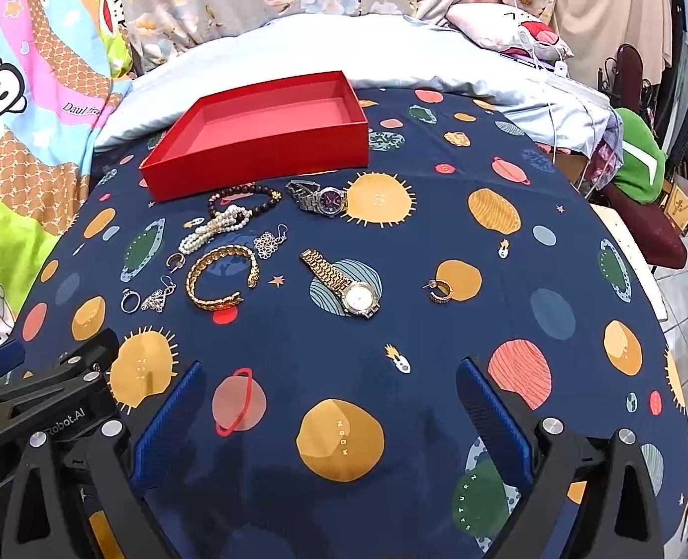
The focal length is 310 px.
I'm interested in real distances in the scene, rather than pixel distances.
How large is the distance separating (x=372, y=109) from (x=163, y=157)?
294 mm

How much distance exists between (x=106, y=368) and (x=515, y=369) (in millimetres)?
227

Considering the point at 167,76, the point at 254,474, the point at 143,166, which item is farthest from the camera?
the point at 167,76

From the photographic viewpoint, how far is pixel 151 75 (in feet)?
2.266

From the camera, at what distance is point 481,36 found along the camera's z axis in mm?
679

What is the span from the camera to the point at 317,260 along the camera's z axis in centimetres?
22.4

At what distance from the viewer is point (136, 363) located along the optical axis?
18.0 centimetres

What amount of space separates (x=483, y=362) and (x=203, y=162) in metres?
0.293

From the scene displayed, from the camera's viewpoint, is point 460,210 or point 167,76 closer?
point 460,210

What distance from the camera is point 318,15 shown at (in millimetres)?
852

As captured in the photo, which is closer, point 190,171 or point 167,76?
point 190,171

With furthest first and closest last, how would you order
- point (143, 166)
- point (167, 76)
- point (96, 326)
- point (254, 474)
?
point (167, 76) → point (143, 166) → point (96, 326) → point (254, 474)

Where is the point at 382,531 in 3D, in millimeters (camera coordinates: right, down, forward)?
(21, 127, 116)

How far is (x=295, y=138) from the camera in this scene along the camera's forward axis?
0.858ft

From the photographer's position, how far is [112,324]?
0.660ft

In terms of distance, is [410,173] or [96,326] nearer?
[96,326]

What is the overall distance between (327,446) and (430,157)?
292mm

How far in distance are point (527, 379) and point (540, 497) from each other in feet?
0.449

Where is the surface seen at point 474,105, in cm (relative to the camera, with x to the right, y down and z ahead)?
(22.1, -29.0, 42.4)

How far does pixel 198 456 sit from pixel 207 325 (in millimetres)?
91

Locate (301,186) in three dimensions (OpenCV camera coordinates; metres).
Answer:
(-0.039, -0.085, 0.274)

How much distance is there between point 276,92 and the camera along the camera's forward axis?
1.378ft

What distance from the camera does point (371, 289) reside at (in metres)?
0.209
